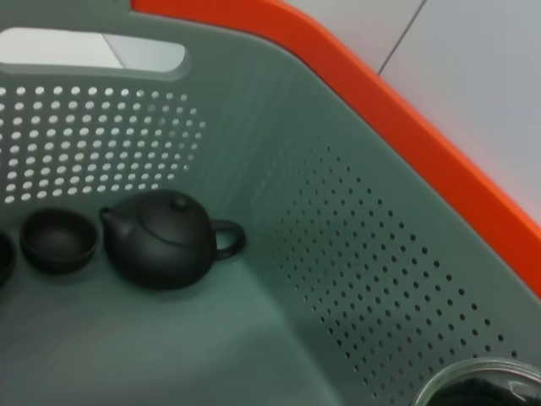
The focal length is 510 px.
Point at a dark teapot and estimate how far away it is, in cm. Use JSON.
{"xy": [166, 242], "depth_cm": 34.0}
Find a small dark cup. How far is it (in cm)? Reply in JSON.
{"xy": [58, 239], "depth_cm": 34.8}
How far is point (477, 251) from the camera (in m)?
0.275
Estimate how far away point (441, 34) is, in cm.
30.2
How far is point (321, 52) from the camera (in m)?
0.328
